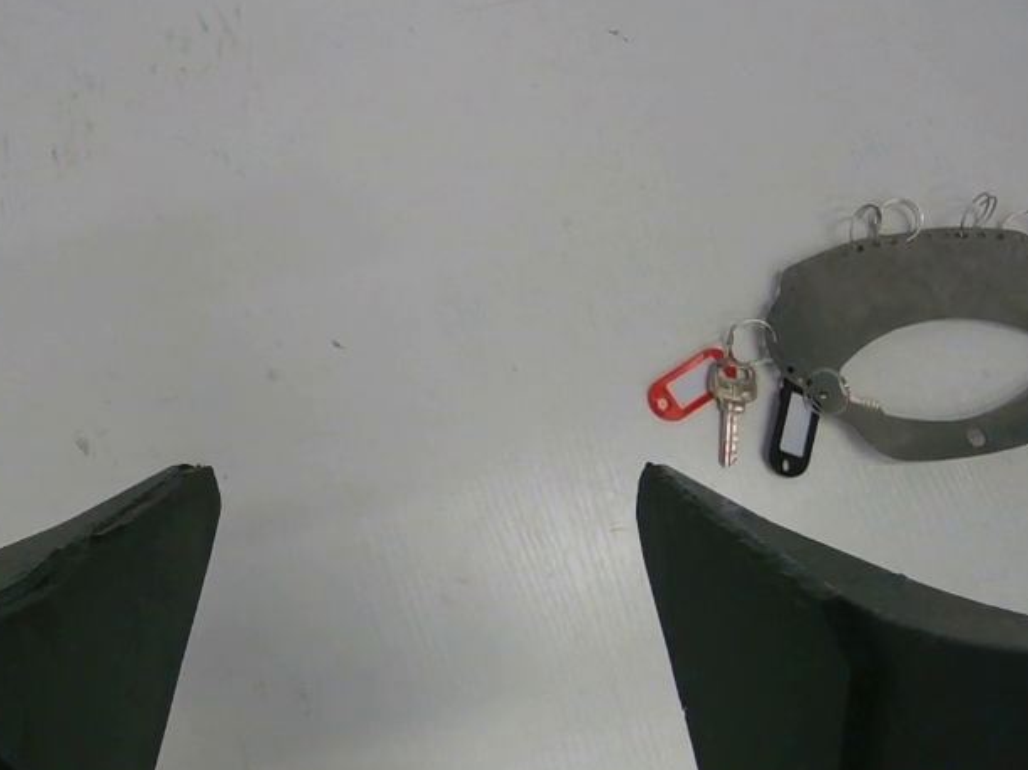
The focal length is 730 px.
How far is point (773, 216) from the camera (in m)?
0.377
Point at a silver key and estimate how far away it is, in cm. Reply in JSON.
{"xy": [734, 385], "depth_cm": 35.8}
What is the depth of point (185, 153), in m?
0.396
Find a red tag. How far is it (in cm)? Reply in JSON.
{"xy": [680, 394], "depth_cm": 35.9}
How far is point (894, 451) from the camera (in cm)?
34.7
